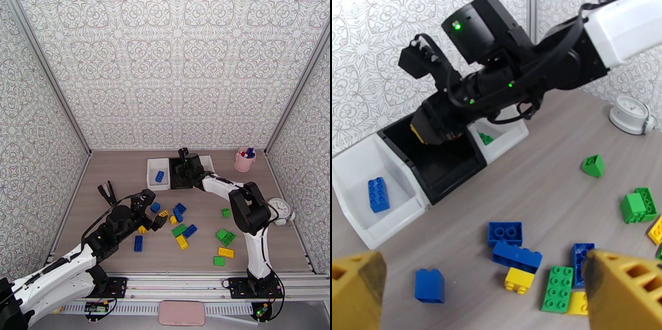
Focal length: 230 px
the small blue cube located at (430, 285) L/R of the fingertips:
left
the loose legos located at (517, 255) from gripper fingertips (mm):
197
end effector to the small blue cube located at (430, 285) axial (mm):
84
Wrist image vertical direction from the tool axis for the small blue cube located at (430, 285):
down
